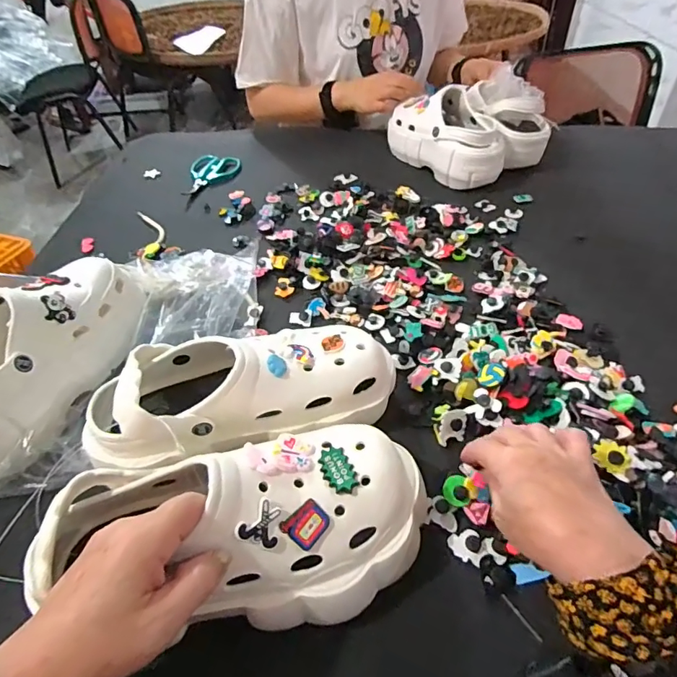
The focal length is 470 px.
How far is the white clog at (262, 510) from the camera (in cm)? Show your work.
Edge pixels: (22, 581), (428, 507)
Physical size across the view ≈ 28.2 cm
Size in pixels = √((428 - 22)² + (581 - 507)²) = 413 px
Distance from the camera = focal length × physical size / size in pixels = 470 × 28.2 / 413 = 32.1 cm
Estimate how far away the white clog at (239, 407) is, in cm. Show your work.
Edge pixels: (86, 413), (395, 374)
Physical size across the view ≈ 27.6 cm
Size in pixels = √((395 - 86)² + (413 - 374)²) = 311 px
Distance from the camera = focal length × physical size / size in pixels = 470 × 27.6 / 311 = 41.7 cm
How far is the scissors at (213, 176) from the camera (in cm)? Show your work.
Edge pixels: (186, 194), (240, 161)
Physical size across the view ≈ 10.9 cm
Size in pixels = √((240 - 186)² + (194 - 161)²) = 63 px
Distance from the camera = focal length × physical size / size in pixels = 470 × 10.9 / 63 = 81.3 cm
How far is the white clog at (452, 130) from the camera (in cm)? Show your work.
Edge pixels: (387, 140), (504, 140)
Physical size across the view ≈ 19.5 cm
Size in pixels = 504 - 387 = 117 px
Distance from the camera = focal length × physical size / size in pixels = 470 × 19.5 / 117 = 78.3 cm
